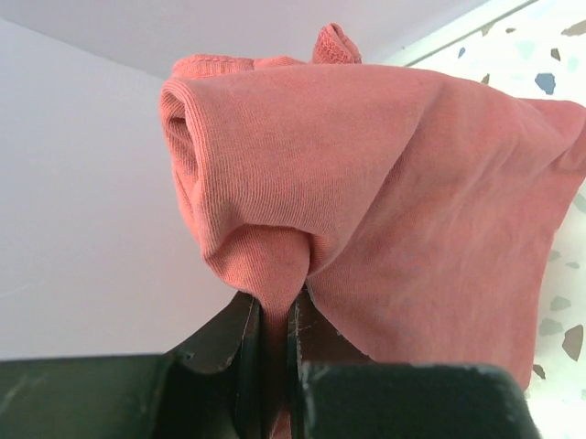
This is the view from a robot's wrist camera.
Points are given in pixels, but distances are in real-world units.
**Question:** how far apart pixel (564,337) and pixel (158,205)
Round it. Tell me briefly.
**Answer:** About 0.41 m, straight-line.

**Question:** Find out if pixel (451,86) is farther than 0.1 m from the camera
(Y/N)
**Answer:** Y.

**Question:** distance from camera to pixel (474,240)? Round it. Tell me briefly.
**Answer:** About 0.16 m from the camera.

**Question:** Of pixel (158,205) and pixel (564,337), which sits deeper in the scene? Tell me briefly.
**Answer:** Pixel (158,205) lies farther out.

